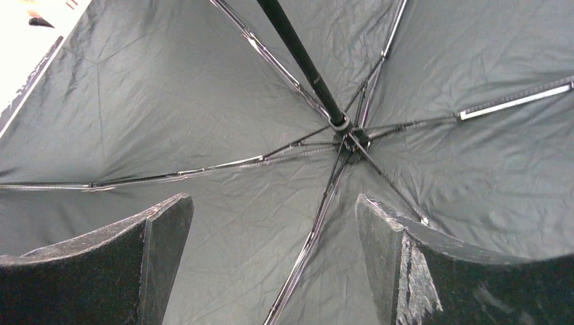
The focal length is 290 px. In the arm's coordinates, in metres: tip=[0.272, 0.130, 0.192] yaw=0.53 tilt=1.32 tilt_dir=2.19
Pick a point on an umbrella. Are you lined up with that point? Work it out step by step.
Umbrella: pixel (264, 122)
Going straight down, the gripper lands at: (332, 251)
Error right in the picture ~ -0.077 m
Error up in the picture ~ 0.171 m
Picture right, in the arm's axes = (cos(yaw), sin(yaw)) = (cos(0.53), sin(0.53)) = (0.863, 0.506)
Picture up, in the arm's axes = (-sin(yaw), cos(yaw)) = (-0.506, 0.863)
Move = error right * picture right + error up * picture up = -0.077 * (0.863, 0.506) + 0.171 * (-0.506, 0.863) = (-0.153, 0.109) m
Goal = tip + move = (0.272, 0.130) + (-0.153, 0.109) = (0.119, 0.239) m
Distance to move = sqrt((-0.153)**2 + 0.109**2) = 0.188 m
Lined up (within 0.02 m)? 0.188 >= 0.02, so no
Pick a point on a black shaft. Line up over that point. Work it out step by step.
Black shaft: pixel (283, 32)
Going straight down, the gripper lands at: (332, 251)
Error right in the picture ~ 0.012 m (measured parallel to the ground, though from here the point appears left of the landing spot)
Error up in the picture ~ 0.098 m
Picture right, in the arm's axes = (cos(yaw), sin(yaw)) = (cos(0.53), sin(0.53)) = (0.863, 0.506)
Picture up, in the arm's axes = (-sin(yaw), cos(yaw)) = (-0.506, 0.863)
Move = error right * picture right + error up * picture up = 0.012 * (0.863, 0.506) + 0.098 * (-0.506, 0.863) = (-0.039, 0.091) m
Goal = tip + move = (0.272, 0.130) + (-0.039, 0.091) = (0.233, 0.221) m
Distance to move = sqrt((-0.039)**2 + 0.091**2) = 0.099 m
Lined up before the move (within 0.02 m)? 0.099 >= 0.02, so no
